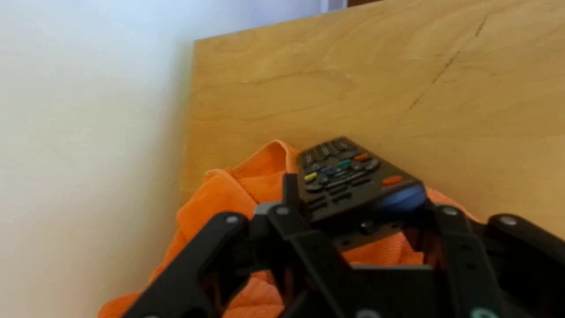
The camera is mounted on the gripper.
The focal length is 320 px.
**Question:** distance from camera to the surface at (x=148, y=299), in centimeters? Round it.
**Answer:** 8 centimeters.

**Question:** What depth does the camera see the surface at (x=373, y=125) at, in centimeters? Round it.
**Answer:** 31 centimeters.

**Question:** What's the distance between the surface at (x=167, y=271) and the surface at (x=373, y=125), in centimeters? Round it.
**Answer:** 26 centimeters.

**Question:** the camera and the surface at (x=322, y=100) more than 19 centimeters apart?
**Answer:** Yes.

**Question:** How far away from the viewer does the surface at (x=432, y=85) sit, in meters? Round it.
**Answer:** 0.29 meters.

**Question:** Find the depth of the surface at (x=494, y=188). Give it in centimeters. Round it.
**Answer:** 26 centimeters.

